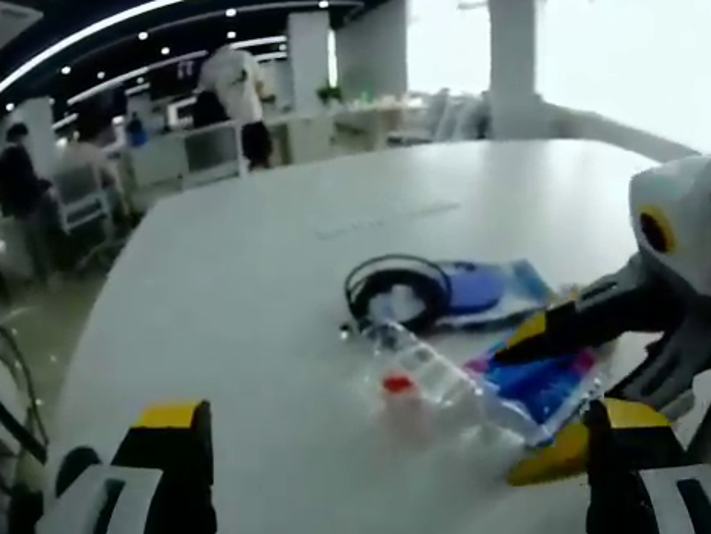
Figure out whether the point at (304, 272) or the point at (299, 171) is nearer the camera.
the point at (304, 272)
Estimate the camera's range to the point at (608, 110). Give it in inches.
66.0 in
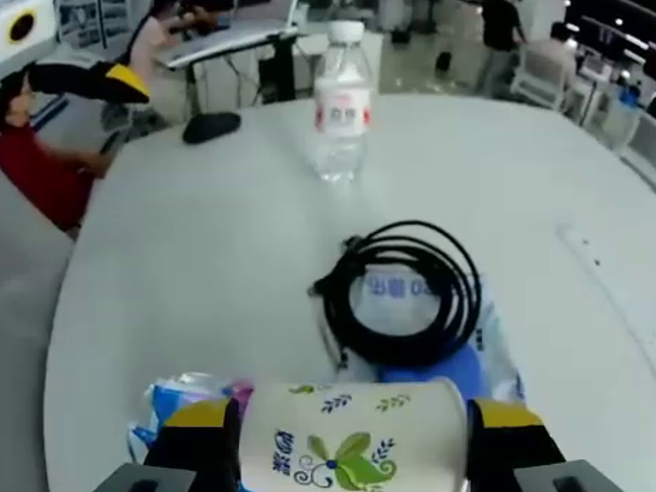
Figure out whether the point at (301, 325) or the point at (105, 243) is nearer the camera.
the point at (301, 325)
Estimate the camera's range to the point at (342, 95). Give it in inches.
10.0 in
